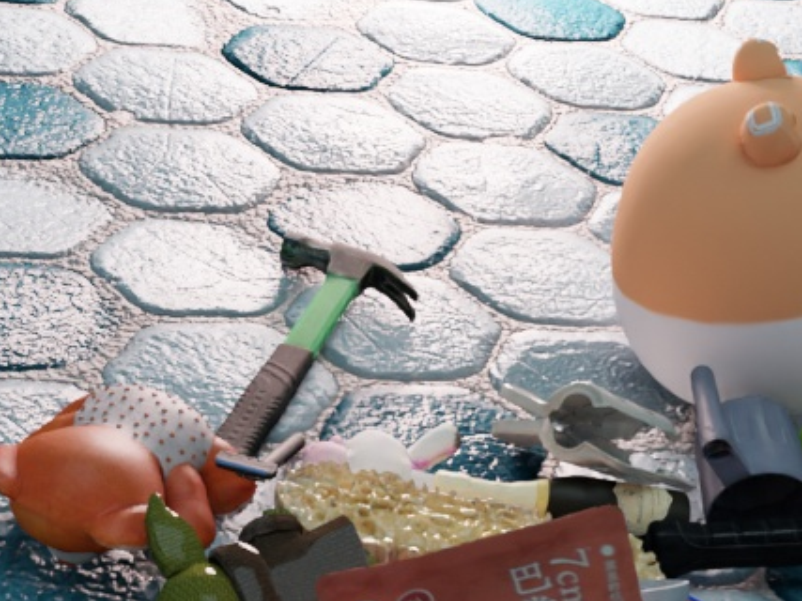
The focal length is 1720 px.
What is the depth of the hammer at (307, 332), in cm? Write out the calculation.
Edge pixels: (323, 240), (250, 455)
True size across the line of sight ≈ 17.8 cm
Size in the image = √((323 − 250)² + (455 − 240)²) = 227 px
Depth = focal length × true size ÷ size in the image = 1720 × 17.8 ÷ 227 = 134.9 cm
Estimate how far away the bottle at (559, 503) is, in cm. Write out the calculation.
Edge pixels: (430, 481), (688, 518)
True size across the line of sight ≈ 18.7 cm
Size in the image = √((688 − 430)² + (518 − 481)²) = 261 px
Depth = focal length × true size ÷ size in the image = 1720 × 18.7 ÷ 261 = 123.2 cm
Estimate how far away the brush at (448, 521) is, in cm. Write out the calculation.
Edge pixels: (273, 502), (644, 531)
True size across the line of sight ≈ 25.3 cm
Size in the image = √((644 − 273)² + (531 − 502)²) = 372 px
Depth = focal length × true size ÷ size in the image = 1720 × 25.3 ÷ 372 = 117.0 cm
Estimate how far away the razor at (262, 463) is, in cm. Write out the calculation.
Edge pixels: (214, 462), (309, 438)
True size across the line of sight ≈ 6.9 cm
Size in the image = √((309 − 214)² + (462 − 438)²) = 98 px
Depth = focal length × true size ÷ size in the image = 1720 × 6.9 ÷ 98 = 121.1 cm
